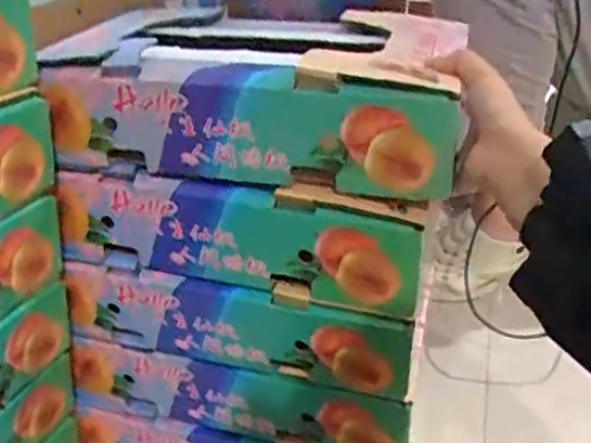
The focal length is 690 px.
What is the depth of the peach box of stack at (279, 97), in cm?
67.5
